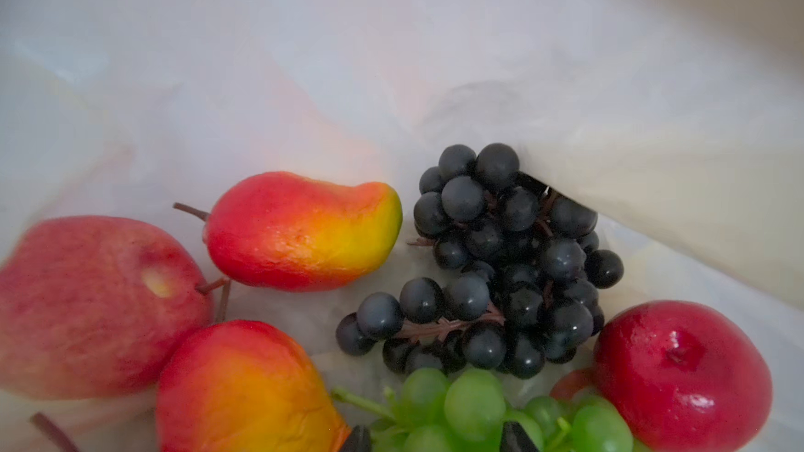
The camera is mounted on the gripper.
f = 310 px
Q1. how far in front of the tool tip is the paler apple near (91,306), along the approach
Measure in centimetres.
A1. 2

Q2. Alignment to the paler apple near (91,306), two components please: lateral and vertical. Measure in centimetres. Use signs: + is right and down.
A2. (-11, -3)

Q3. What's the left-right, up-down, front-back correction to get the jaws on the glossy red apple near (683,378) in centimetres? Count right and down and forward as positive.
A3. (+9, +0, +2)

